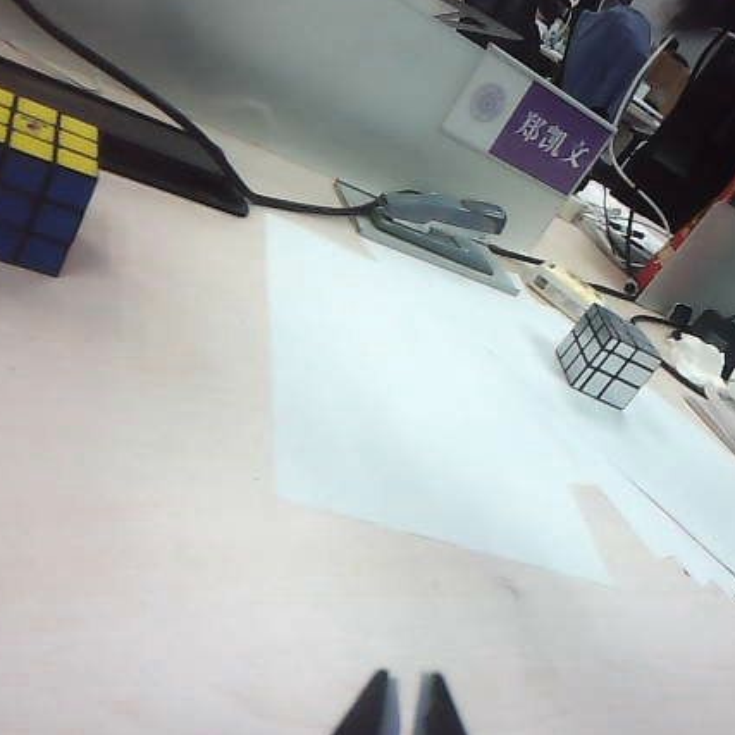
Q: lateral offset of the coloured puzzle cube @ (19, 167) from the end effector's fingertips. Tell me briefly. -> About 19.8cm to the left, I think.
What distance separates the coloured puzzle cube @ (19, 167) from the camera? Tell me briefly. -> Close to 34.5cm.
